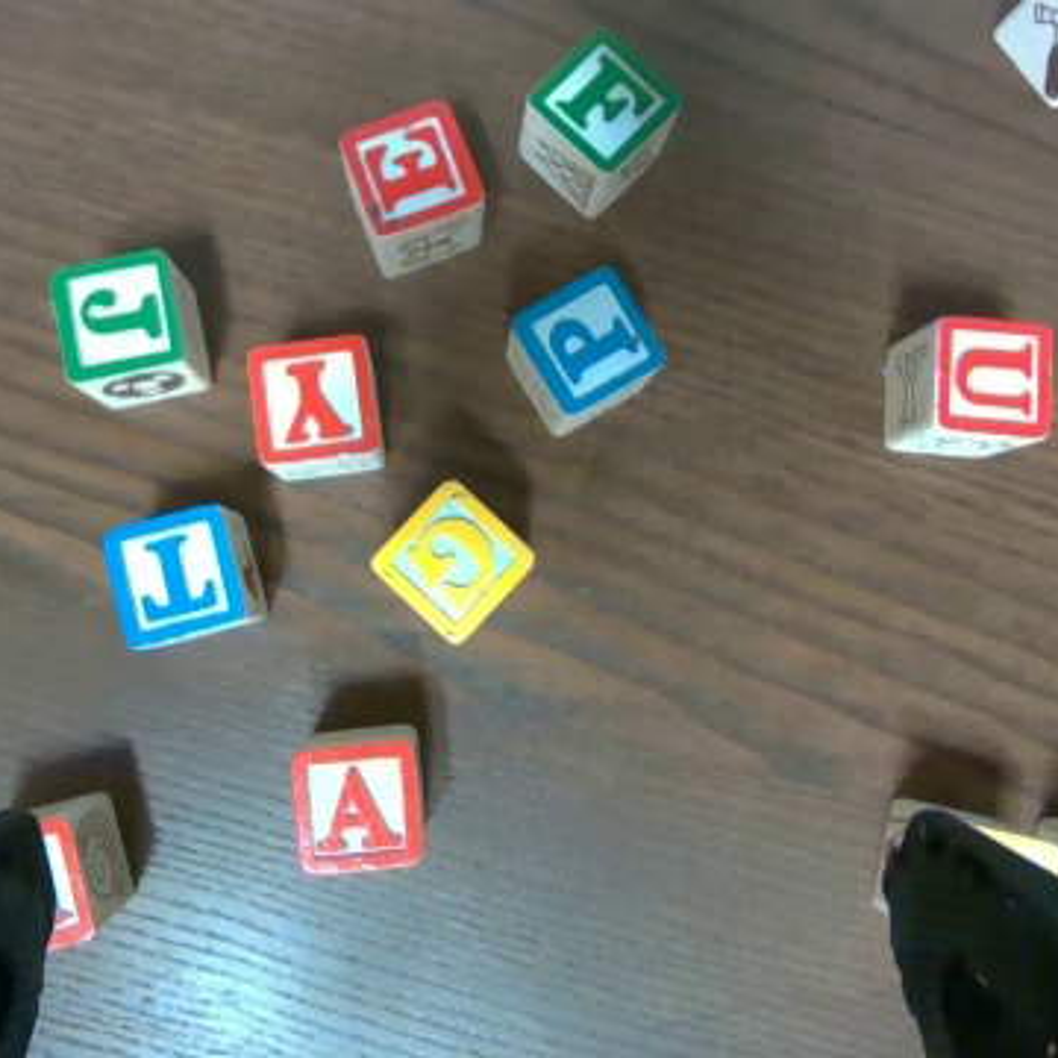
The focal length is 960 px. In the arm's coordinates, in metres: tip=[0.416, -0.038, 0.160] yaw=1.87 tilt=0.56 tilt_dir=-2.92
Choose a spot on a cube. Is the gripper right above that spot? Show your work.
Cube: at (583, 339)
Where the gripper would land: (430, 717)
Gap right in the picture ≈ 0.037 m
Gap up in the picture ≈ 0.096 m
Picture right, in the arm's axes = (cos(yaw), sin(yaw)) = (cos(1.87), sin(1.87)) = (-0.295, 0.956)
Picture up, in the arm's axes = (-sin(yaw), cos(yaw)) = (-0.956, -0.295)
Move = gap right * picture right + gap up * picture up = 0.037 * (-0.295, 0.956) + 0.096 * (-0.956, -0.295) = (-0.103, 0.007) m
Target = tip + move = (0.416, -0.038) + (-0.103, 0.007) = (0.313, -0.031) m
Length of the move = sqrt((-0.103)^2 + 0.007^2) = 0.103 m
Lined up (within 0.02 m)? 0.103 >= 0.02, so no
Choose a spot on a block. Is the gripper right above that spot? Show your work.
Block: at (603, 104)
Where the gripper would land: (430, 717)
Gap right in the picture ≈ 0.043 m
Gap up in the picture ≈ 0.158 m
Picture right, in the arm's axes = (cos(yaw), sin(yaw)) = (cos(1.87), sin(1.87)) = (-0.295, 0.956)
Picture up, in the arm's axes = (-sin(yaw), cos(yaw)) = (-0.956, -0.295)
Move = gap right * picture right + gap up * picture up = 0.043 * (-0.295, 0.956) + 0.158 * (-0.956, -0.295) = (-0.164, -0.006) m
Target = tip + move = (0.416, -0.038) + (-0.164, -0.006) = (0.252, -0.044) m
Length of the move = sqrt((-0.164)^2 + (-0.006)^2) = 0.164 m
Lined up (within 0.02 m)? 0.164 >= 0.02, so no
